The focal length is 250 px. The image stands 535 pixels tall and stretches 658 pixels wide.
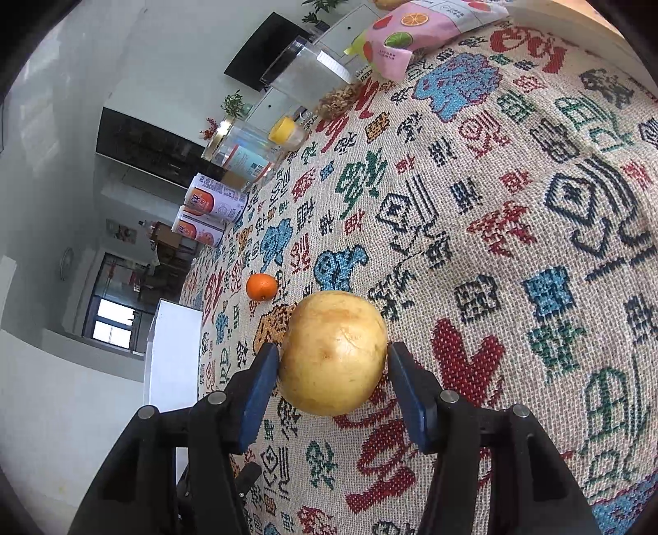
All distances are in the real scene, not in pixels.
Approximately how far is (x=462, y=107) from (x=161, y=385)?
0.562 meters

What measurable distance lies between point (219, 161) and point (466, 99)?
36.7 cm

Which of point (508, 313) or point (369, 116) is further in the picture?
point (369, 116)

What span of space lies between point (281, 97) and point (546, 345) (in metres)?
2.850

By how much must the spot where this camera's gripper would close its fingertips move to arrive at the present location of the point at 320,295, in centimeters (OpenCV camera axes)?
(-0.7, -3.1, -1.4)

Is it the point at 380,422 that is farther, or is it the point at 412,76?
the point at 412,76

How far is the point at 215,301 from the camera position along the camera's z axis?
0.429 metres

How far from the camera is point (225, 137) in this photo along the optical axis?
1.066 feet

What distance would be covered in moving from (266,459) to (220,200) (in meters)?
0.417

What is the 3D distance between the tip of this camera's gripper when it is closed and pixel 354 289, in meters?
0.060

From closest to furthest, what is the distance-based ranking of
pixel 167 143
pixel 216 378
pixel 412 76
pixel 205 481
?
1. pixel 205 481
2. pixel 412 76
3. pixel 216 378
4. pixel 167 143

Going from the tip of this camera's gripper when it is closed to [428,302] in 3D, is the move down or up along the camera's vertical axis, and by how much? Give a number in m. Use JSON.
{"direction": "up", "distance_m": 0.026}

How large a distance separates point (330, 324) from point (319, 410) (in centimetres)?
4.2

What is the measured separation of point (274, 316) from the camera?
0.250 meters

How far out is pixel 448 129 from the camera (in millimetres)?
148

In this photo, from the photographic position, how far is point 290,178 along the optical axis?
1.092 feet

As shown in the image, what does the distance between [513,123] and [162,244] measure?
15.505ft

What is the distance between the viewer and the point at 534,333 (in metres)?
0.085

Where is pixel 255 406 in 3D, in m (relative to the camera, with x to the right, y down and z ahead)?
(-0.027, 0.042, 0.076)

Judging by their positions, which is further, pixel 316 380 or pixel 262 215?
pixel 262 215

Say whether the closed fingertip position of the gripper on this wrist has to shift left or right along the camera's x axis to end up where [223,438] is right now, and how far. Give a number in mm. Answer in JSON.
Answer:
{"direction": "left", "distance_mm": 33}

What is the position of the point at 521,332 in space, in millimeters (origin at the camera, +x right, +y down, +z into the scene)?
(85, 22, 90)

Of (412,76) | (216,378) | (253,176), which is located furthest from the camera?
(253,176)

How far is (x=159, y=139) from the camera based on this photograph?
2222 millimetres

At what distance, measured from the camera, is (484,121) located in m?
0.125

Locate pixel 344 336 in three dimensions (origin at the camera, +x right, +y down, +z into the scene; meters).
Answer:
(0.004, 0.021, 0.100)

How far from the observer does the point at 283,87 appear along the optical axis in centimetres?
25.8
